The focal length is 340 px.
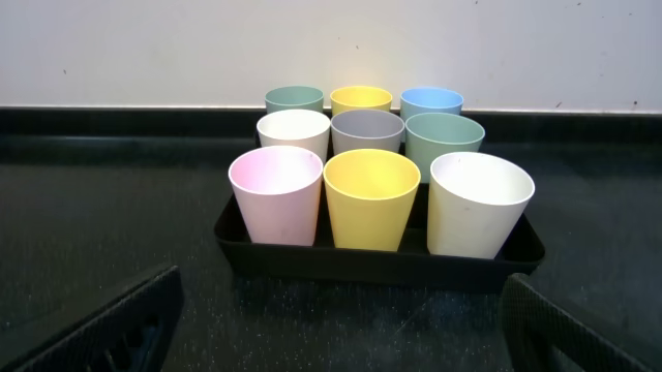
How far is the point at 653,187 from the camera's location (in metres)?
0.40

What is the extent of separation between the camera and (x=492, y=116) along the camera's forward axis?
0.47 meters

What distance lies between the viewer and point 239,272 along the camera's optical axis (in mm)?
296

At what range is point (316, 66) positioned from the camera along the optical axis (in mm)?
469

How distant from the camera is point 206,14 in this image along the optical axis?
17.43 inches

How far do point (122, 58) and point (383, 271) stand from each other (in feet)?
1.54

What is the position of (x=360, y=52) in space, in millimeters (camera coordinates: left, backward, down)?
(-50, -455, -183)

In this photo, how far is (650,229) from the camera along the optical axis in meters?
0.34

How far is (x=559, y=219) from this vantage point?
13.96 inches

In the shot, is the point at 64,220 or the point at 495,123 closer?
the point at 64,220

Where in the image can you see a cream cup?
(478,203)

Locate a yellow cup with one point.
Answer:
(371, 196)

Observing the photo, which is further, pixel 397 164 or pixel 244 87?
pixel 244 87

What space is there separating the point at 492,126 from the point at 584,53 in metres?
0.14

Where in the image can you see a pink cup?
(276, 193)

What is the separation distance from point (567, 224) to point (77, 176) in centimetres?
59.0

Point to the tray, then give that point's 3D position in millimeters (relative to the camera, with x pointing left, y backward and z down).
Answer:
(372, 268), at (-41, -276, 67)

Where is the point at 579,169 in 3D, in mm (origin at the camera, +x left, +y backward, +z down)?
(-337, -437, -22)

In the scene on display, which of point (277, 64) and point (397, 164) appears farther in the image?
point (277, 64)

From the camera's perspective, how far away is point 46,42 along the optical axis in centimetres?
47.0

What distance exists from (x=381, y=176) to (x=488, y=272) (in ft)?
0.39
